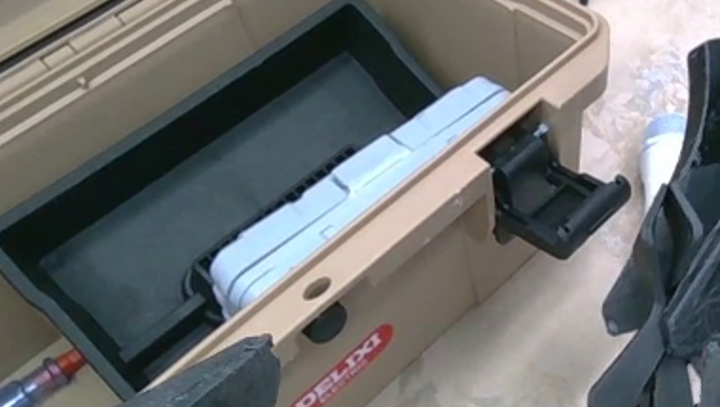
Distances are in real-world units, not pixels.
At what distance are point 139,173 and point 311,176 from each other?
109mm

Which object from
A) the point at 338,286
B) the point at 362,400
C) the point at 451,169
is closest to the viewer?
the point at 338,286

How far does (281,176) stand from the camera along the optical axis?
577 mm

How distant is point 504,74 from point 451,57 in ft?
0.171

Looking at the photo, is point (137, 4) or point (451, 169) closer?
point (451, 169)

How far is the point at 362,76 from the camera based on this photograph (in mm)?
605

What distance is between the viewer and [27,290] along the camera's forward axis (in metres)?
0.493

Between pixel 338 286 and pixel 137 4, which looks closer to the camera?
pixel 338 286

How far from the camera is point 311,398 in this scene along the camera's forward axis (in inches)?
18.01

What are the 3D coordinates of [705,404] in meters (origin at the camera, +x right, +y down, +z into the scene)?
(0.059, 0.035, 0.131)

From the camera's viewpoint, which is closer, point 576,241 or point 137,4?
point 576,241

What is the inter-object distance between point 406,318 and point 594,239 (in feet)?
0.536

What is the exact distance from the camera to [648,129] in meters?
0.568

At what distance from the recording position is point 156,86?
1.762 ft

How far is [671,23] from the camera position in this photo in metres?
0.678

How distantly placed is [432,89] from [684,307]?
35.8 centimetres

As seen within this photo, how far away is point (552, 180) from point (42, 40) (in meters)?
0.303

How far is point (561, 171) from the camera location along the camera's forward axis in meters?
0.435

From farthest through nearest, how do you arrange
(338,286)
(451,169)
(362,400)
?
(362,400), (451,169), (338,286)

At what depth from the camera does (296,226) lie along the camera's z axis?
0.424 meters

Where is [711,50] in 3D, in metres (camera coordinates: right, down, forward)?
(0.132, -0.059, 0.290)

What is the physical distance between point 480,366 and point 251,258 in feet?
0.600

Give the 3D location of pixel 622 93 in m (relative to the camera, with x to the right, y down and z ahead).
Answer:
(0.213, -0.090, 0.639)
